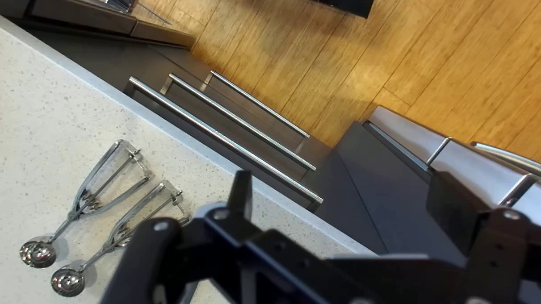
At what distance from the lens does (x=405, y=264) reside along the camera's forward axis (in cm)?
9.5

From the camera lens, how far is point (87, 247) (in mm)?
455

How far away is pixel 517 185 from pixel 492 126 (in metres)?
0.966

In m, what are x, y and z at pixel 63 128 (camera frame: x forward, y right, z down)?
(0.412, -0.257, -0.029)

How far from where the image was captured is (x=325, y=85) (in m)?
1.273

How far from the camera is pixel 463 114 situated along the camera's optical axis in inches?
49.42

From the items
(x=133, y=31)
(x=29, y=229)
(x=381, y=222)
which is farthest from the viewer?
(x=133, y=31)

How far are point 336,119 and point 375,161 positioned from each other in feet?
1.434

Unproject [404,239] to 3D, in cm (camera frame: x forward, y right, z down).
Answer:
(57.9, 23.8, 15.5)

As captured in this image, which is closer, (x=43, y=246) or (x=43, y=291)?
(x=43, y=246)

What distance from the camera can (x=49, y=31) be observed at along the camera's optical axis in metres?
0.527

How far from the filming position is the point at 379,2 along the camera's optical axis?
1.172 metres

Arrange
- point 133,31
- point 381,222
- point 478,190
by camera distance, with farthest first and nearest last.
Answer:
1. point 133,31
2. point 381,222
3. point 478,190

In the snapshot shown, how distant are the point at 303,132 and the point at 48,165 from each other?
68.2cm

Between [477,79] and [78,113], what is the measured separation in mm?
1313

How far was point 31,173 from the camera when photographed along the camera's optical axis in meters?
0.432

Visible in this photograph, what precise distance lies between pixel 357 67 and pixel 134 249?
125.3cm

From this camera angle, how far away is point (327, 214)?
22.34 inches

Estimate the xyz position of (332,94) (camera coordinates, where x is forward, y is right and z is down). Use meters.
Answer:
(1.281, 0.243, -0.225)

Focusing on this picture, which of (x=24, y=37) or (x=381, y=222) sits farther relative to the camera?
(x=381, y=222)

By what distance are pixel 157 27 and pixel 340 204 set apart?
675 millimetres

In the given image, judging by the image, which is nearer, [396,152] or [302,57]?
[396,152]

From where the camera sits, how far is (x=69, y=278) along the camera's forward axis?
43.5 cm
